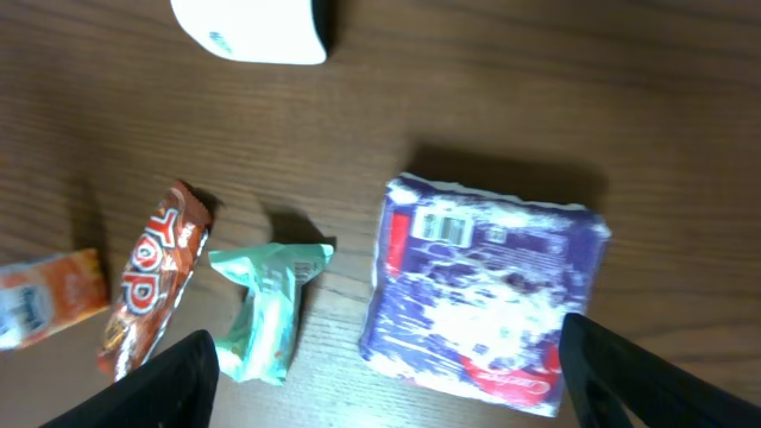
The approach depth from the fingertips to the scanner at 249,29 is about 17.6 cm.
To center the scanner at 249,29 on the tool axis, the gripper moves 7.6 cm left and 7.6 cm up.
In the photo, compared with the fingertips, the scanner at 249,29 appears higher.
